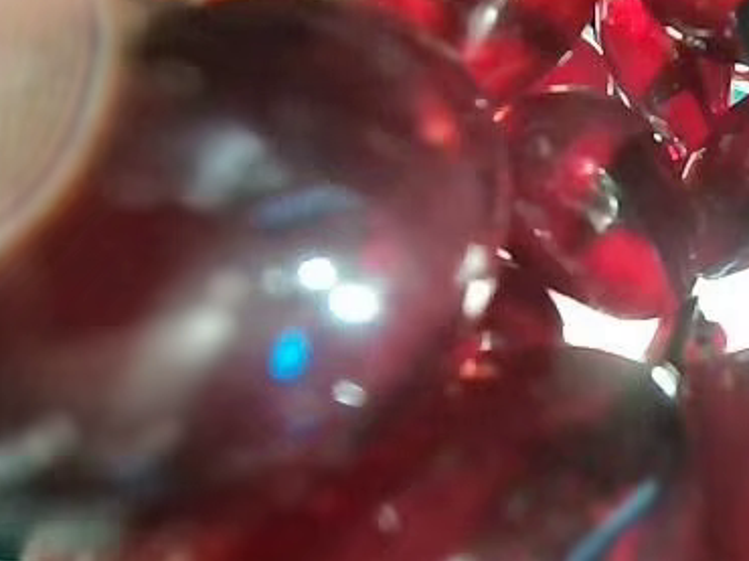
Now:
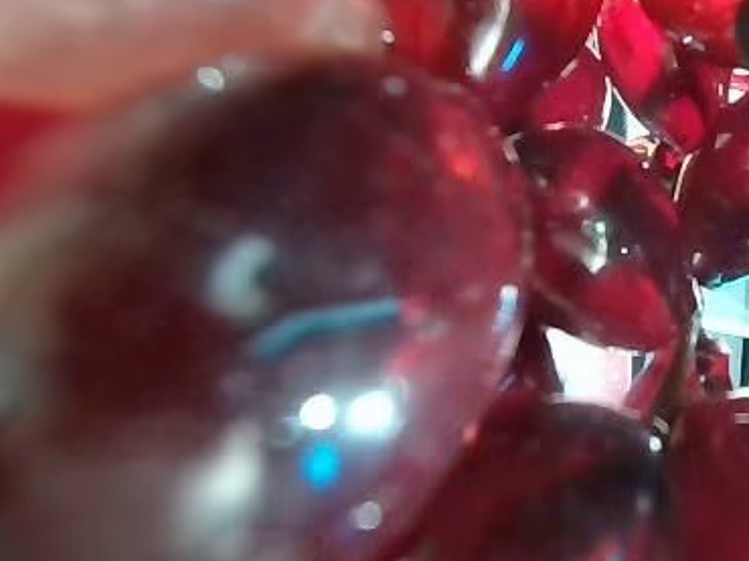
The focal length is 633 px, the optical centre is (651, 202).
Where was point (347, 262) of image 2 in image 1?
moved
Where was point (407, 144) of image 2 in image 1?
moved
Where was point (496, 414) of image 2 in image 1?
on the gripper
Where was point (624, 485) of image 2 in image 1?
on the gripper
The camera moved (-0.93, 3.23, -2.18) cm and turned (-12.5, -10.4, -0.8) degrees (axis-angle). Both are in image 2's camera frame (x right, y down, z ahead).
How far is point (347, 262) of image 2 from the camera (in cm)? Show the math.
Same point in image 1: it moved, so can't triangulate
Depth by eye ~ 5.7 cm
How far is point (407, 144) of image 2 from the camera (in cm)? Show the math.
Same point in image 1: it moved, so can't triangulate
Depth by eye ~ 6.3 cm
